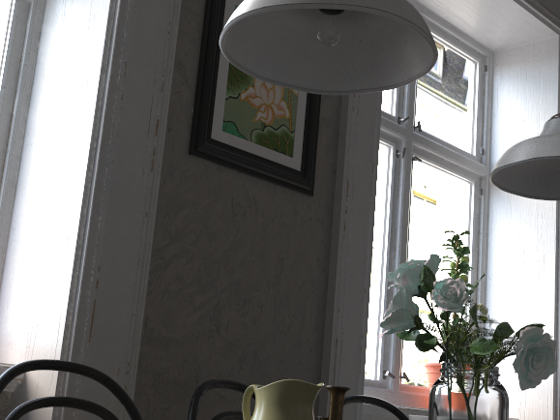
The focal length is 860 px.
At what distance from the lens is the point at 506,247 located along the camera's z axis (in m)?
4.16

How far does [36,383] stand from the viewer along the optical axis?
2.15m

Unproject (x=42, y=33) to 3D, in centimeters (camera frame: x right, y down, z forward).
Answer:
(-71, -53, 257)

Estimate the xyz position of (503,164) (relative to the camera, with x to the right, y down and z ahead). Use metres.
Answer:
(0.53, -0.11, 2.05)

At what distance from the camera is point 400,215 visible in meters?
3.77

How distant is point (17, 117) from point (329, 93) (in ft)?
3.91

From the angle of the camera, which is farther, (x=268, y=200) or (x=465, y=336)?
(x=268, y=200)

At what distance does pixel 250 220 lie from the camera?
261 centimetres

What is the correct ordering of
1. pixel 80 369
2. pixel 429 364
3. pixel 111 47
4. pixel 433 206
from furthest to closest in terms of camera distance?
pixel 433 206
pixel 429 364
pixel 111 47
pixel 80 369

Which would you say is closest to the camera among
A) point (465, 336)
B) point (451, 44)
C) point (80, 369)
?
point (465, 336)

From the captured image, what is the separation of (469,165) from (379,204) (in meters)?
5.31

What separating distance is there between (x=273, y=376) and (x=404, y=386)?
1.26m

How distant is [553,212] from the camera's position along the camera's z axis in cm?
403

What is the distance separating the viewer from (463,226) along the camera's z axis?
10.7m

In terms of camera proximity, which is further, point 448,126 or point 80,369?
point 448,126

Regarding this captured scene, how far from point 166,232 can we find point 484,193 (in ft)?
7.67

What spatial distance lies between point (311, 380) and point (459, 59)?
892 centimetres

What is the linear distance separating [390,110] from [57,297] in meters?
2.13

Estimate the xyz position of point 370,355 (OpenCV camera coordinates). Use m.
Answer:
(0.97, 1.56, 9.14)

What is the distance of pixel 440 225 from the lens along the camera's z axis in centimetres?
1032

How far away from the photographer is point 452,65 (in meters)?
10.9

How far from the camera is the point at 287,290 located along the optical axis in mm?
2691

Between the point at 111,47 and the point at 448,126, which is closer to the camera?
the point at 111,47
